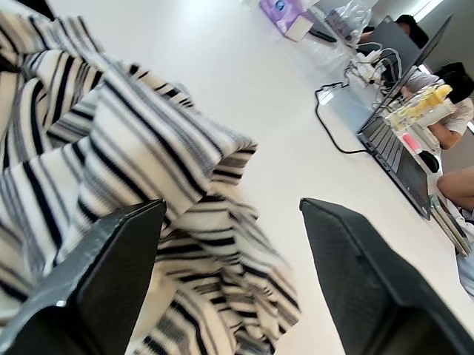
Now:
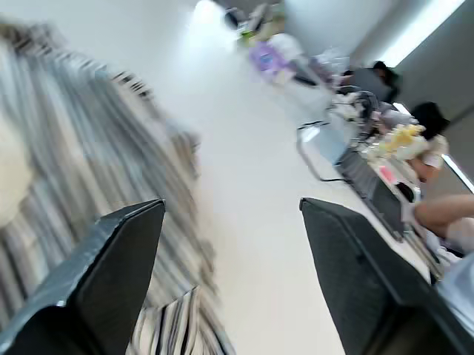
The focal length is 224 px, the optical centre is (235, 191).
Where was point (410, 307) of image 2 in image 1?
on the gripper
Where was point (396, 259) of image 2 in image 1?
on the gripper
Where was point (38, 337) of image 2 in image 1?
on the gripper
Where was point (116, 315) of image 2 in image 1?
on the gripper
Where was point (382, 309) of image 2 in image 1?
on the gripper
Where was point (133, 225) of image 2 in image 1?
on the gripper
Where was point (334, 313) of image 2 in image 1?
on the gripper
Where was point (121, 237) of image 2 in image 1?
on the gripper
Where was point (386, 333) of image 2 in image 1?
on the gripper
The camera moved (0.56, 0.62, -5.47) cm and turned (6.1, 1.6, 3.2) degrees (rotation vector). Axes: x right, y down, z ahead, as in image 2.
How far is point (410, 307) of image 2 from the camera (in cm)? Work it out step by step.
Same point in image 1: it moves with the camera, so can't triangulate
Estimated depth ≈ 4.7 cm
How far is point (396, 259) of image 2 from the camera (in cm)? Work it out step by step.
Same point in image 1: it moves with the camera, so can't triangulate
Estimated depth ≈ 5.8 cm
